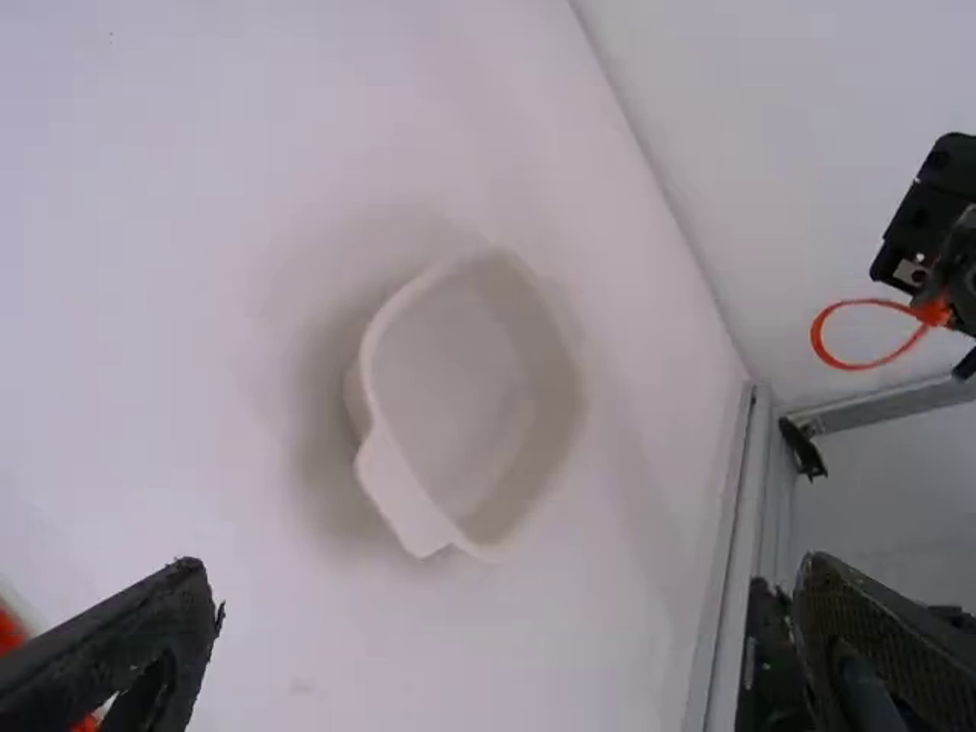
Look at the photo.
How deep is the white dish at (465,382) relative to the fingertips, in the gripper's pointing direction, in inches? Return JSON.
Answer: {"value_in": 10.5}
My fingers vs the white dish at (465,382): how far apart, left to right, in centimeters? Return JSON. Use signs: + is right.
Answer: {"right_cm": -2.3}
